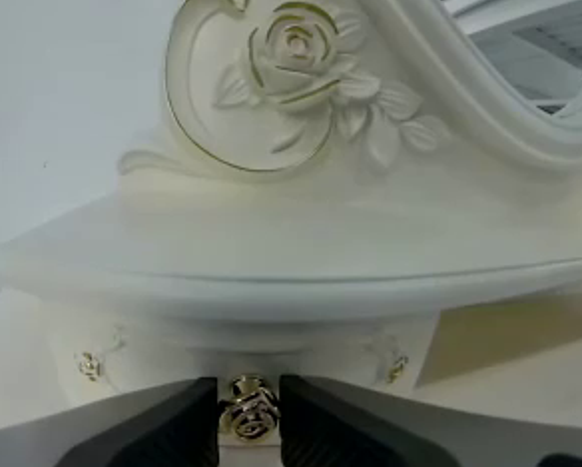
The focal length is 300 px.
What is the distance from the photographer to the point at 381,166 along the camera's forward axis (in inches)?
8.65

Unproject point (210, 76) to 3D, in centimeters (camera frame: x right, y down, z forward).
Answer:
(-4.8, -9.9, 17.2)

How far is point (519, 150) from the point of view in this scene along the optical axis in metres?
0.227

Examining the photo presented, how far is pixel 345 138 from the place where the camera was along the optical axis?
207mm

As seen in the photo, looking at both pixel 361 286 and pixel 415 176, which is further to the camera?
pixel 415 176

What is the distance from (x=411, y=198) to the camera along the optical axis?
0.758ft

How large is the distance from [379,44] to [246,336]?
0.209 meters

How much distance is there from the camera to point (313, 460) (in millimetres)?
82

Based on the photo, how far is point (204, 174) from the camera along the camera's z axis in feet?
0.624

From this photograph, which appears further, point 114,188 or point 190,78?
point 114,188

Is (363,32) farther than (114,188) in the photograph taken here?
No

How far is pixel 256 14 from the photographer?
171mm

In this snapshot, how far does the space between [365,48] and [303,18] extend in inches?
2.06

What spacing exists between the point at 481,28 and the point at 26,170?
0.431 meters

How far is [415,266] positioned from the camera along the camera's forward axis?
0.102 meters

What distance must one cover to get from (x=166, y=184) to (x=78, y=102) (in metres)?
0.109

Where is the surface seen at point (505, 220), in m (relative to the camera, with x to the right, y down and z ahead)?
(0.196, -0.012, 0.251)

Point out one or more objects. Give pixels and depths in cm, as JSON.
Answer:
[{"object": "drawer", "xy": [256, 352], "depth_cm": 10.3}, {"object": "raised shelf", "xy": [369, 258], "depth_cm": 10.6}]
